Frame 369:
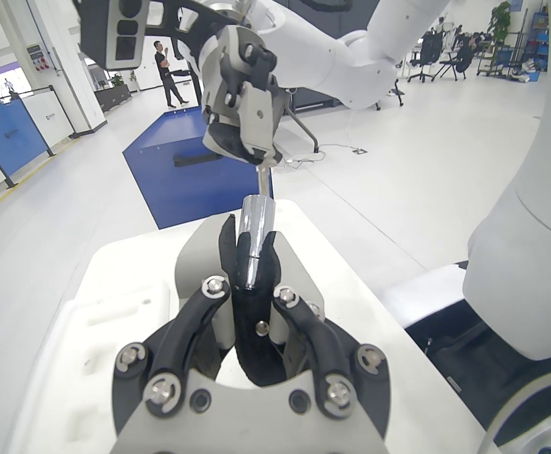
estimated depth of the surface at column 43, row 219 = 2.0 m
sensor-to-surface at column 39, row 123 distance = 3.8 m
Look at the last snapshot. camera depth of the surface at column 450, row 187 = 1.9 m
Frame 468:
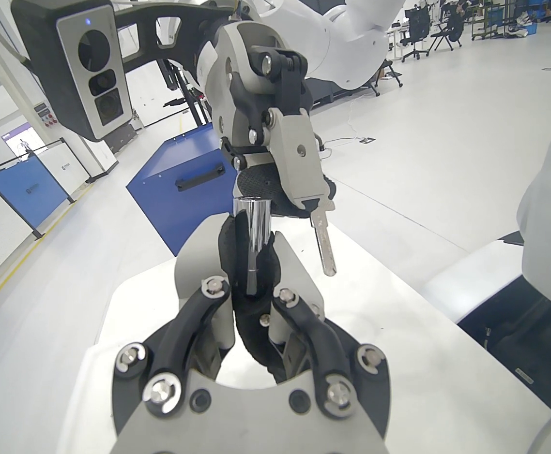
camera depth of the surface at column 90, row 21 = 0.1 m
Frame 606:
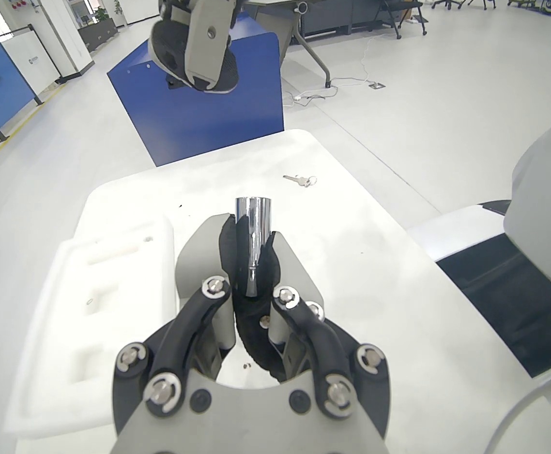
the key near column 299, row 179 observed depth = 0.5 m
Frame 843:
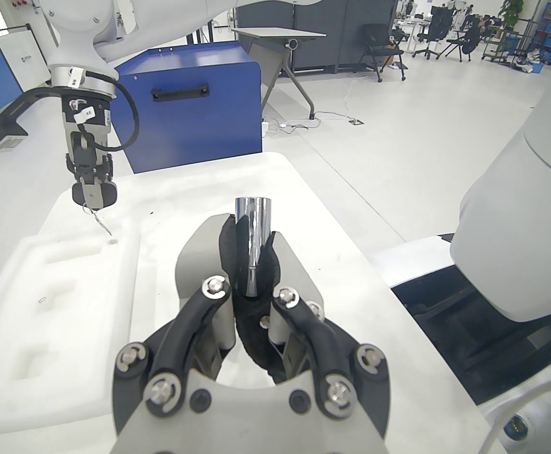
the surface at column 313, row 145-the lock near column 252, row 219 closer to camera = the lock near column 252, row 219
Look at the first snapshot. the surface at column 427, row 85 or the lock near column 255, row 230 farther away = the surface at column 427, row 85
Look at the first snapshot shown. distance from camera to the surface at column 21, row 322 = 1.1 m
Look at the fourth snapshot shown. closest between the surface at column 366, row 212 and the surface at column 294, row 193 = the surface at column 294, row 193
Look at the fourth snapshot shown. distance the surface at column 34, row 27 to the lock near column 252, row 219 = 6.9 m
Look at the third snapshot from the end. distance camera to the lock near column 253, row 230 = 0.1 m
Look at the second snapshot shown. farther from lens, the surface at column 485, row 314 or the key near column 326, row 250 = the surface at column 485, row 314
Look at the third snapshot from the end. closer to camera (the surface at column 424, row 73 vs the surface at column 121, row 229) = the surface at column 121, row 229
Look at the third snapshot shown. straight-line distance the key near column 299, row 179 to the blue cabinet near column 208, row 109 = 0.3 m
